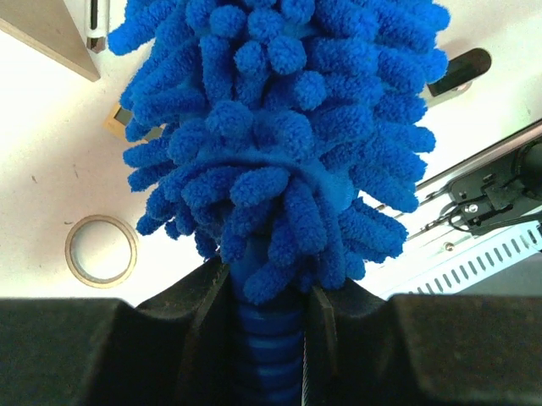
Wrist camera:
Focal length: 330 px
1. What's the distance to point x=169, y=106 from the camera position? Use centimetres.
I'd say 9.4 cm.
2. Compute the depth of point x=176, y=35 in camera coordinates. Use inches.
I'd estimate 3.7 in.
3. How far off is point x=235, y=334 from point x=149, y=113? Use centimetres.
Just about 6.9 cm.
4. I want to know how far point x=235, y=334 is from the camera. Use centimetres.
That's 9.9 cm.
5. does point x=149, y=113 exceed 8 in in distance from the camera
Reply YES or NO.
NO
